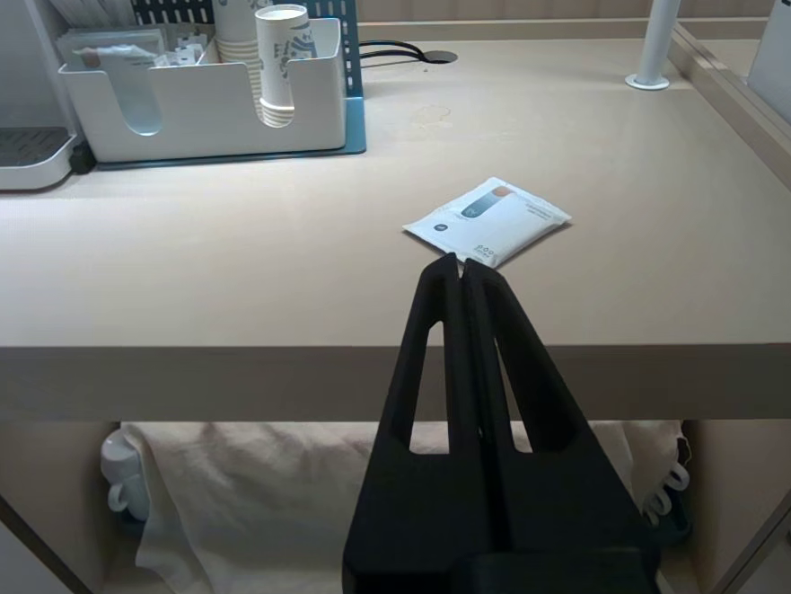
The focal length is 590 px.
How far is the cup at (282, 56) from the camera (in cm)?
59.0
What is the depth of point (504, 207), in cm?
54.9
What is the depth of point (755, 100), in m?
0.676
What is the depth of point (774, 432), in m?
0.593
